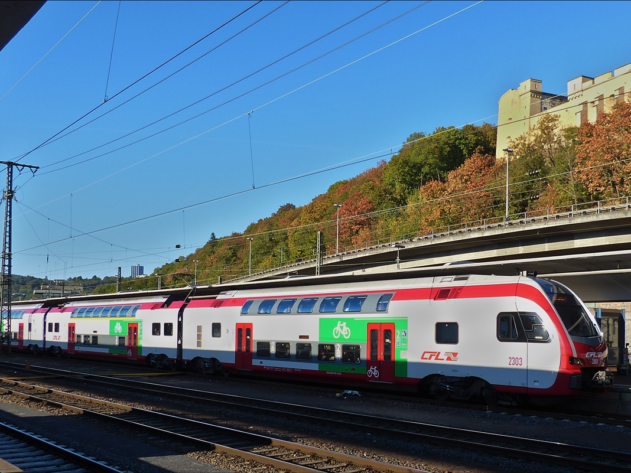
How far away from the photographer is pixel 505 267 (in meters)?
39.7

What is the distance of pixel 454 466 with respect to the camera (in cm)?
1028

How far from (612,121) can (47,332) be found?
165 ft

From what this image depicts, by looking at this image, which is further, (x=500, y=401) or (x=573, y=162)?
(x=573, y=162)

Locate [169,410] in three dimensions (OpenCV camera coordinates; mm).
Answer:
(-4091, 4876, 16835)

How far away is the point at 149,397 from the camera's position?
20.2 meters

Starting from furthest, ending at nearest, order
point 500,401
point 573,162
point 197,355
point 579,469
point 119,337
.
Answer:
point 573,162 > point 119,337 > point 197,355 > point 500,401 > point 579,469

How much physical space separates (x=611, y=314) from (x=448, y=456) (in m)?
17.5

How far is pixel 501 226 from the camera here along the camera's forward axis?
55.2m

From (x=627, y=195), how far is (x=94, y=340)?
43.3 m

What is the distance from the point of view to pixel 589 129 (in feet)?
188

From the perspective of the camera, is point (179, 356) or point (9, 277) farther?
point (9, 277)

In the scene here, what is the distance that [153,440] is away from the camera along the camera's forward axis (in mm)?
12855

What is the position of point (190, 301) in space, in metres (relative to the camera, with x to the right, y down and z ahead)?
(-6.02, 3.13, 28.98)

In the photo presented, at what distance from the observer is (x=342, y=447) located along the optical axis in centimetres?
1178

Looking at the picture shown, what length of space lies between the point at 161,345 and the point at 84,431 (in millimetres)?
16740

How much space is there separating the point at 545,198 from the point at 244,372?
4609 cm

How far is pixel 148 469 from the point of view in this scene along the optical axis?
408 inches

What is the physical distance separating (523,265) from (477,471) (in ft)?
113

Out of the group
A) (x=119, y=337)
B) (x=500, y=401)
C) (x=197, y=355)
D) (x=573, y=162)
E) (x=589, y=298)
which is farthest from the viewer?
(x=573, y=162)

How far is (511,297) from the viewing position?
16250mm

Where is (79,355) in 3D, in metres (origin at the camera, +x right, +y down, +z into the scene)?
(-15.24, 7.67, 38.82)
